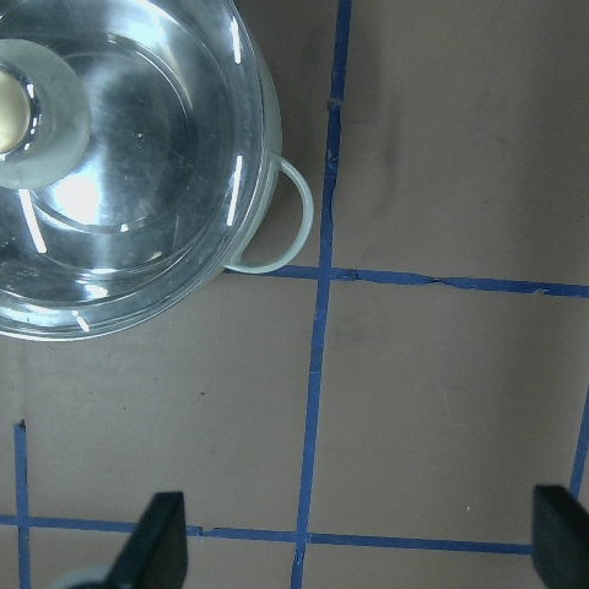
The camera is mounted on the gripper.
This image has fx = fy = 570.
Question: Compute the lateral displacement of the lid seen at (47,85) from the center of the fingertips. [millimeters]
Answer: About 136 mm to the left.

Question: At what distance from the camera does the lid seen at (47,85) appear (millimeters)?
Answer: I'd say 263 mm.

Question: Estimate the vertical offset, in the end effector's frame, from the end-effector axis to the lid seen at (47,85). [millimeters]
Answer: Estimate: 146 mm up.

